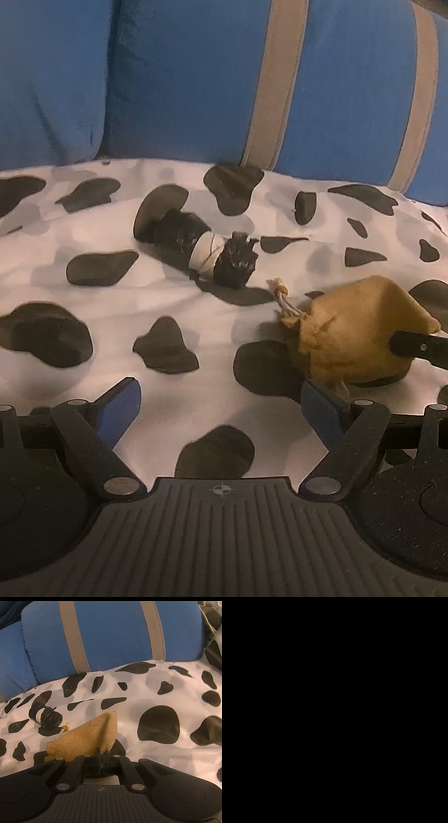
Q: Find the depth of the tan burlap drawstring pouch at [84, 739]. (Unit: centimetres) Answer in a sentence.
A: The scene depth at the tan burlap drawstring pouch at [84, 739] is 16.3 cm.
Q: Tell me: the orange bead at [64, 728] or the surface at [172, 746], which is nearer the camera? Answer in a sentence.
A: In the comparison between the orange bead at [64, 728] and the surface at [172, 746], the closer to the camera is the surface at [172, 746].
Q: Tell me the distance from the camera to the surface at [41, 797]. (Unit: centimetres) Answer in a sentence.
A: The image puts the surface at [41, 797] at a depth of 4.1 cm.
Q: When you look at this photo, can you tell me which of the two, the surface at [41, 646] or the surface at [203, 757], is positioned farther away from the camera that took it? Answer in a sentence.
A: Out of the surface at [41, 646] and the surface at [203, 757], the one further from the camera is the surface at [41, 646].
Q: Where along the depth axis is the surface at [75, 681], counting from the camera? (Unit: centimetres) Answer in a sentence.
A: In this image, the depth of the surface at [75, 681] is roughly 35.3 cm.
